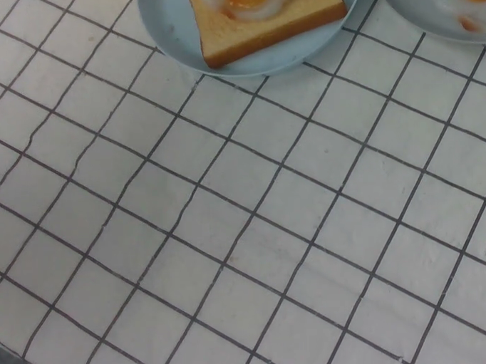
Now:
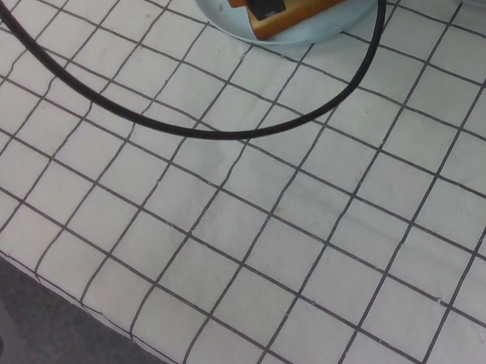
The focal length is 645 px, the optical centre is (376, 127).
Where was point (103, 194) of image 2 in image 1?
[45, 239]
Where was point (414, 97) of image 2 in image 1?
[375, 135]
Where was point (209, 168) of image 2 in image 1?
[157, 212]
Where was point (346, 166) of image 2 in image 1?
[304, 210]
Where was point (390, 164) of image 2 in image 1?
[350, 209]
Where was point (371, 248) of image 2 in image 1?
[330, 301]
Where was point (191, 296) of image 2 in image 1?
[140, 354]
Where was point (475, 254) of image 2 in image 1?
[438, 309]
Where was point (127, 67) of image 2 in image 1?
[70, 96]
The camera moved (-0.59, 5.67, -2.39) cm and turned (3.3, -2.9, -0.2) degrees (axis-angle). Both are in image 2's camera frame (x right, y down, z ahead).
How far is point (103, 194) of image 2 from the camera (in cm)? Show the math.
Same point in image 1: (45, 239)
Lens distortion: small
Without the rotation = (45, 239) rotated by (-3.3, 2.9, 0.2) degrees = (81, 273)
Parallax in y = 273 - 194 = 79 px
Pixels from centre = 273 - 127 = 146 px
Depth = (focal length * move down - pixels from centre * move ahead) / parallax = (645 * 5.67 - 146 * (-2.39)) / 79 = (3657.15 - (-348.94)) / 79 = 4006.09 / 79 = 50.7 cm
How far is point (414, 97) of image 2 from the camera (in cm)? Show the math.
Same point in image 1: (375, 135)
Lens distortion: small
Without the rotation = (375, 135) rotated by (-3.3, 2.9, 0.2) degrees = (408, 172)
Parallax in y = 172 - 97 = 75 px
Pixels from centre = 172 - 127 = 45 px
Depth = (focal length * move down - pixels from centre * move ahead) / parallax = (645 * 5.67 - 45 * (-2.39)) / 75 = (3657.15 - (-107.55)) / 75 = 3764.7 / 75 = 50.2 cm
